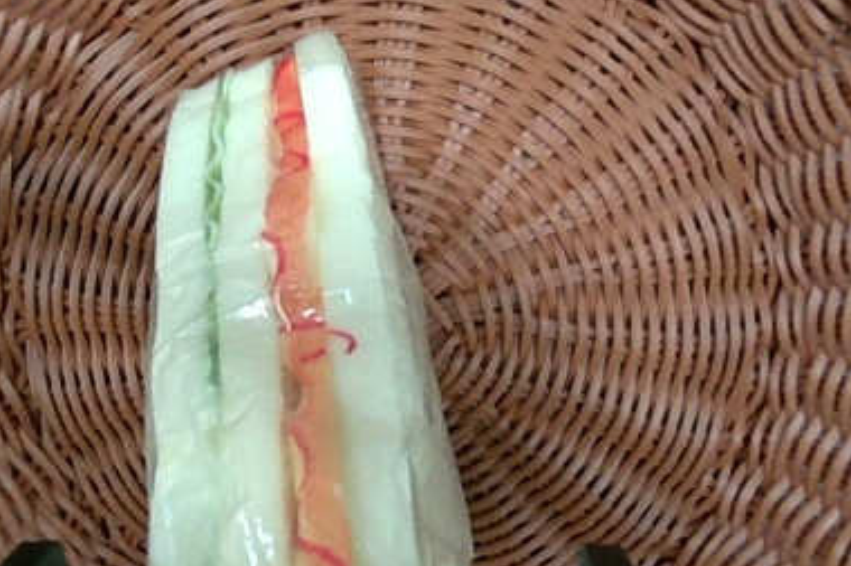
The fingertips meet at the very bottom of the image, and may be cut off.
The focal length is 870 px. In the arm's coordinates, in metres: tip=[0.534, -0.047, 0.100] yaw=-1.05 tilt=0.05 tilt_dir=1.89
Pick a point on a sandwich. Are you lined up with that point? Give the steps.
Sandwich: at (296, 448)
Where the gripper would land: (329, 557)
Error right in the picture ≈ -0.004 m
Error up in the picture ≈ 0.024 m
Picture right, in the arm's axes = (cos(yaw), sin(yaw)) = (cos(-1.05), sin(-1.05)) = (0.498, -0.867)
Picture up, in the arm's axes = (-sin(yaw), cos(yaw)) = (0.867, 0.498)
Move = error right × picture right + error up × picture up = -0.004 × (0.498, -0.867) + 0.024 × (0.867, 0.498) = (0.019, 0.015) m
Target = tip + move = (0.534, -0.047) + (0.019, 0.015) = (0.553, -0.032) m
Length of the move = √(0.019² + 0.015²) = 0.024 m
Lined up (within 0.02 m)? 0.024 ≥ 0.02, so no
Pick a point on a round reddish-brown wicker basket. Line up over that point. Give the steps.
Round reddish-brown wicker basket: at (746, 177)
Where the gripper would land: (329, 557)
Error right in the picture ≈ 0.106 m
Error up in the picture ≈ 0.067 m
Picture right, in the arm's axes = (cos(yaw), sin(yaw)) = (cos(-1.05), sin(-1.05)) = (0.498, -0.867)
Picture up, in the arm's axes = (-sin(yaw), cos(yaw)) = (0.867, 0.498)
Move = error right × picture right + error up × picture up = 0.106 × (0.498, -0.867) + 0.067 × (0.867, 0.498) = (0.111, -0.059) m
Target = tip + move = (0.534, -0.047) + (0.111, -0.059) = (0.645, -0.106) m
Length of the move = √(0.111² + (-0.059)²) = 0.126 m
Lined up already (within 0.02 m)? 0.126 ≥ 0.02, so no
